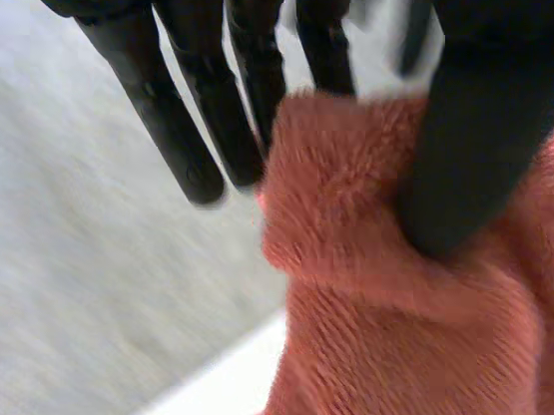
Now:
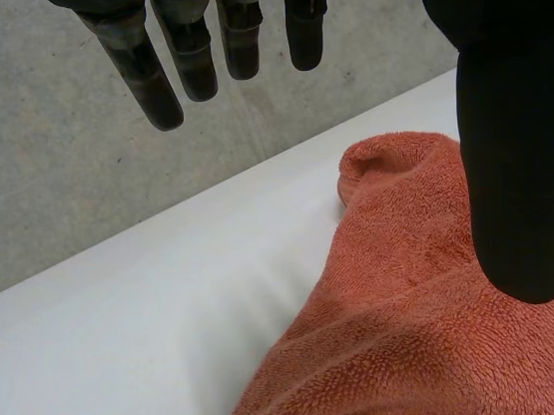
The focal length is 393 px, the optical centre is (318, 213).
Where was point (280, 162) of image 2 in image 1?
[168, 411]
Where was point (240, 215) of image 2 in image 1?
out of view
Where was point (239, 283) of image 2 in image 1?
out of view
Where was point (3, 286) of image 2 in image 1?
out of view
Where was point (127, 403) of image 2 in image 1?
out of view
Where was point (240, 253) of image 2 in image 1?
out of view
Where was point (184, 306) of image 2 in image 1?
out of view
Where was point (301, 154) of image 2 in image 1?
[190, 398]
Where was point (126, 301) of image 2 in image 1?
out of view
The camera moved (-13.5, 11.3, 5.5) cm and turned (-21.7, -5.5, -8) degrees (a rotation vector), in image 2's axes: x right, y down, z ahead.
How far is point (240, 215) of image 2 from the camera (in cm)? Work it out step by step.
Same point in image 1: out of view, so can't triangulate
Depth ≈ 49.4 cm
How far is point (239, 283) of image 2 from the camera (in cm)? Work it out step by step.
Same point in image 1: out of view, so can't triangulate
Depth ≈ 35.4 cm
